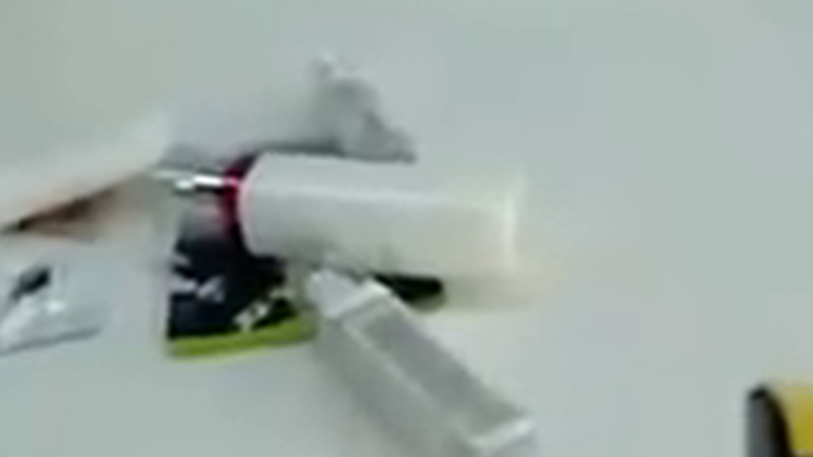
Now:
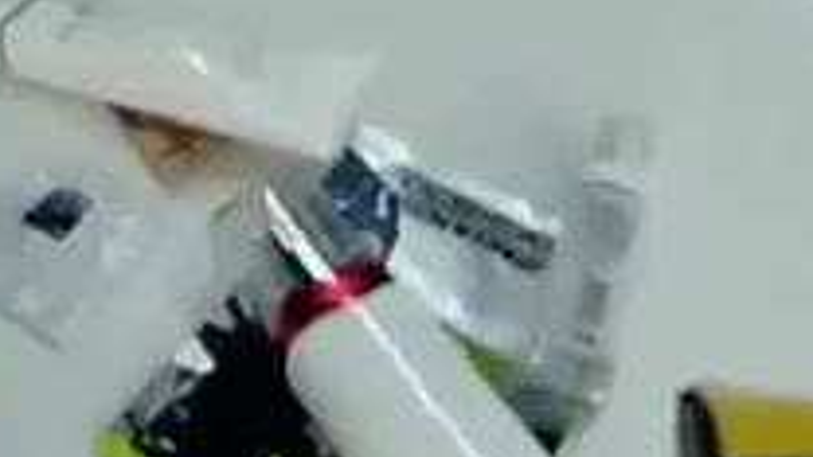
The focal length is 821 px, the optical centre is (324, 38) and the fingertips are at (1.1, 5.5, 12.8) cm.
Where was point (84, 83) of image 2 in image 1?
out of view
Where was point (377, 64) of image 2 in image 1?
[162, 126]
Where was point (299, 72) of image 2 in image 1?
[128, 132]
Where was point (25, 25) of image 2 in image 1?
out of view
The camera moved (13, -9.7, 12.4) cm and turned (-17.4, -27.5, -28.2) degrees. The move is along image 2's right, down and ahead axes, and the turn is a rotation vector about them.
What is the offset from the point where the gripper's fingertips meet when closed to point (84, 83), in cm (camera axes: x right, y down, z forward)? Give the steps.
In image 1: out of view, so can't triangulate
Depth by eye ≈ 32.1 cm
Right of the camera ≈ -9.7 cm
Down from the camera ≈ 1.8 cm
From the fingertips = (right, down, depth) − fingertips = (-9.7, 1.8, 32.1) − (1.1, 5.5, 12.8) = (-10.8, -3.7, 19.3) cm
If I closed now, would that point be between the fingertips? no
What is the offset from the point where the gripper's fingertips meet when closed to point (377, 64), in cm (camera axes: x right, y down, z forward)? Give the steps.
In image 1: (162, 126)
Lens distortion: small
Corrected for the turn = (162, 126) rotated by (17.4, 27.5, 28.2) degrees = (593, -112)
Parallax in x = 593 − 377 = 216 px
Pixels from centre = 593 − 324 = 269 px
Depth = (focal length × move right − pixels from centre × move ahead) ÷ parallax = (821 × 13 − 269 × 12.4) ÷ 216 = (10673 − 3335.6) ÷ 216 = 7337.4 ÷ 216 = 34.0 cm
Right of the camera = (x − centre x) × depth ÷ focal length = (377 − 324) × 34.0 ÷ 821 = 2.2 cm
Down from the camera = (y − centre y) × depth ÷ focal length = (64 − 38) × 34.0 ÷ 821 = 1.1 cm
From the fingertips = (right, down, depth) − fingertips = (2.2, 1.1, 34.0) − (1.1, 5.5, 12.8) = (1.1, -4.4, 21.2) cm
If I closed now, would that point be between the fingertips? no
